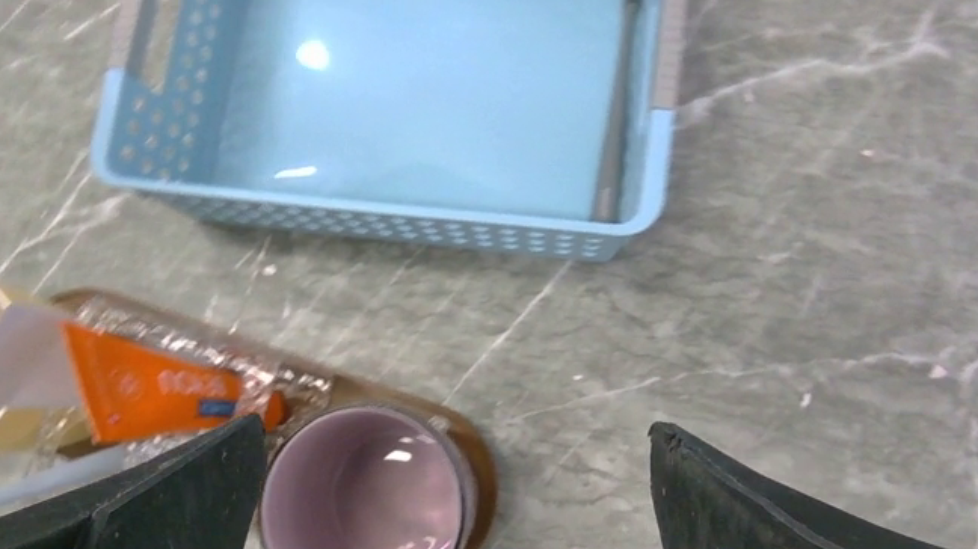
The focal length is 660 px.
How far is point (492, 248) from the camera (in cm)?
38.9
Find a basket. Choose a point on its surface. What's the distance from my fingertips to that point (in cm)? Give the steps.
Where the fingertips would meet: at (451, 434), depth: about 14.9 cm
Basket: at (439, 119), depth: about 41.2 cm
Ahead = object depth - fingertip depth = 41.2 - 14.9 = 26.3 cm
Right of the fingertips: about -1.7 cm
Down from the fingertips: about -16.5 cm
Total distance = sqrt(ahead^2 + right^2 + down^2) = sqrt(26.3^2 + (-1.7)^2 + (-16.5)^2) = 31.1 cm
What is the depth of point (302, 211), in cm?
35.5
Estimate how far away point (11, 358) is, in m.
0.227
